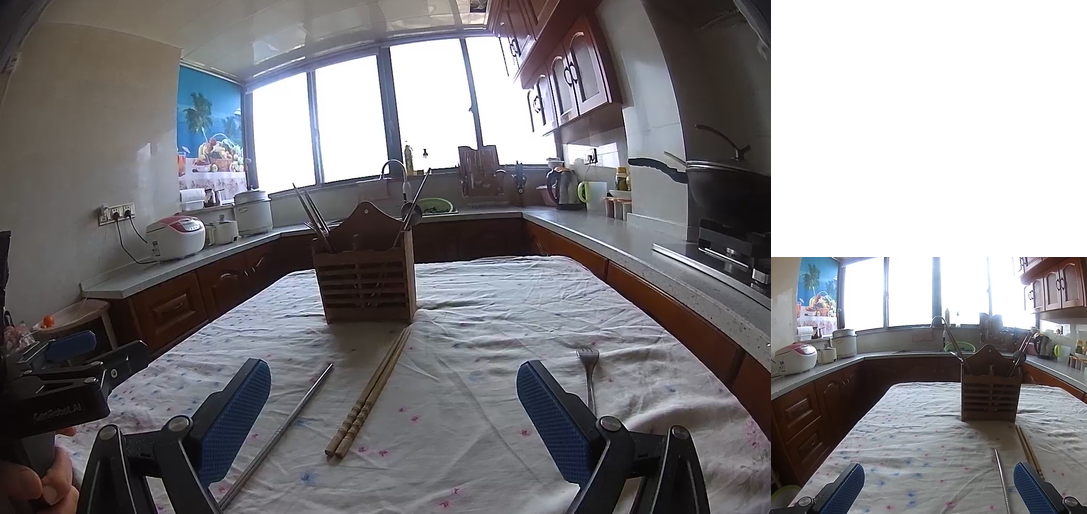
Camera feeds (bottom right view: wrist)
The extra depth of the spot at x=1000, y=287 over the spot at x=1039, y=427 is 161 cm.
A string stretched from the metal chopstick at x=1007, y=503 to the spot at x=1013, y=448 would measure 14 cm.
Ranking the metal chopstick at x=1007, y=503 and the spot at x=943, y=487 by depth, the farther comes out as the spot at x=943, y=487.
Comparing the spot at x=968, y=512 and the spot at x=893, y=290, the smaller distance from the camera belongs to the spot at x=968, y=512.
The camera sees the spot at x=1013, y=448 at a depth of 31 cm.
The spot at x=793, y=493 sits 63 cm from the camera.
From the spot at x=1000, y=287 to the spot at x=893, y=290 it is 137 cm.
